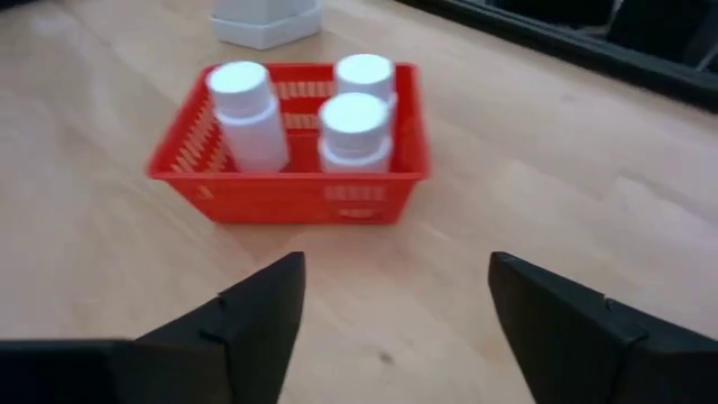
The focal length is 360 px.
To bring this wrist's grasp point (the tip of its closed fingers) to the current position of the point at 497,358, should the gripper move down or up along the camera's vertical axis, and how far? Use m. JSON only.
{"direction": "down", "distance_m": 0.062}

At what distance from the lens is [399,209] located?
22.1 cm

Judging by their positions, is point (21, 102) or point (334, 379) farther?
point (21, 102)

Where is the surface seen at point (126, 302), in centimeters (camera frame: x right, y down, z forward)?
(-13.5, 5.7, 20.7)

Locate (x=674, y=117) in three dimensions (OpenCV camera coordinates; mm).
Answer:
(278, -76, 317)

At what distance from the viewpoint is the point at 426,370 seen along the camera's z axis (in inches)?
7.22

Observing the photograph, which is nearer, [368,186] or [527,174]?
[368,186]

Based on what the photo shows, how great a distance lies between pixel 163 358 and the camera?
0.043 metres

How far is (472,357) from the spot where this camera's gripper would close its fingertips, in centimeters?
11.1

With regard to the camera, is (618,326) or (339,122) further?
(339,122)

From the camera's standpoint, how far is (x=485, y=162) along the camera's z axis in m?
0.282

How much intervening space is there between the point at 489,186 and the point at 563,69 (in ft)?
0.658

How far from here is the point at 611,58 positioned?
345mm

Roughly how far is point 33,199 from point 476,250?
312mm

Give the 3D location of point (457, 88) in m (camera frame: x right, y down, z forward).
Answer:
(0.093, -0.111, 0.347)

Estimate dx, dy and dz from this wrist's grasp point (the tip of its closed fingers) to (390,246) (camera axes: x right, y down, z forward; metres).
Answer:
(0.009, 0.009, 0.122)

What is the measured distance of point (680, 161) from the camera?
28.2 cm

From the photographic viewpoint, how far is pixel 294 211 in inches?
8.82

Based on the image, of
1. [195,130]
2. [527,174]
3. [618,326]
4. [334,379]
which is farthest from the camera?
[527,174]

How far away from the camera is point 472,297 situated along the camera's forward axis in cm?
20.9

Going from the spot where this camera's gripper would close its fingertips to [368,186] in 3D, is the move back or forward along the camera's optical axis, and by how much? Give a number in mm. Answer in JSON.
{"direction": "forward", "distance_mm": 90}

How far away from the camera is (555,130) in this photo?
30.6 cm

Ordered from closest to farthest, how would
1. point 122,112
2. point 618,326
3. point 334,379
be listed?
point 618,326 → point 334,379 → point 122,112

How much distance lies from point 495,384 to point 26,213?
0.318 meters

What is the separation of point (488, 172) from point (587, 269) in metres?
0.094

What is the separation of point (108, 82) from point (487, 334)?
0.404 metres

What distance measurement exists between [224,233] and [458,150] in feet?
0.609
